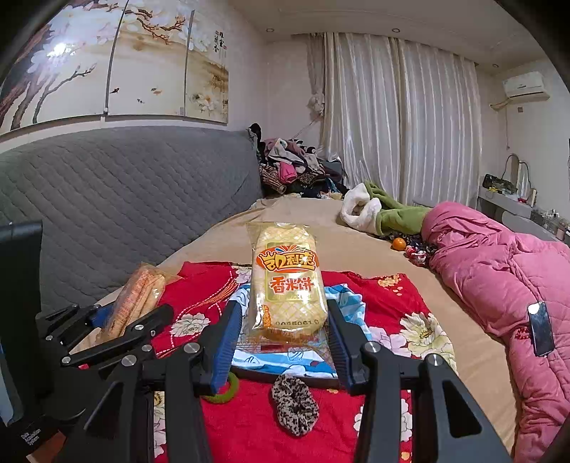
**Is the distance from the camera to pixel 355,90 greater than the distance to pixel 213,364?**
Yes.

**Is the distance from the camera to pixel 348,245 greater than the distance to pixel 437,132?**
No.

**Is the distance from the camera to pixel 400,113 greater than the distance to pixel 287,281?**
Yes.

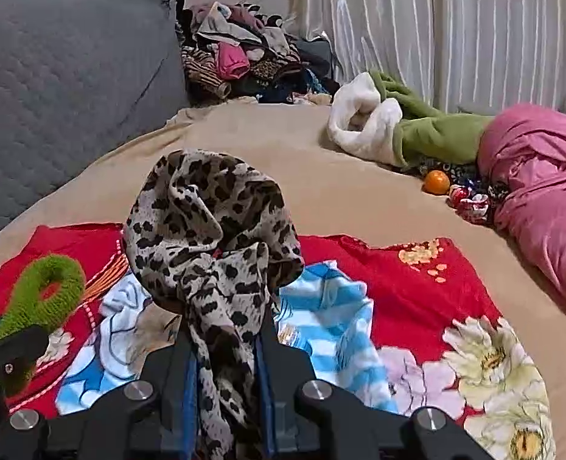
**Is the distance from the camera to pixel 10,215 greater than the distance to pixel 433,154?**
No.

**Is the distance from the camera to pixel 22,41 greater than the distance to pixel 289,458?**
Yes.

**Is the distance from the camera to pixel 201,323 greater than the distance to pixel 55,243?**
No.

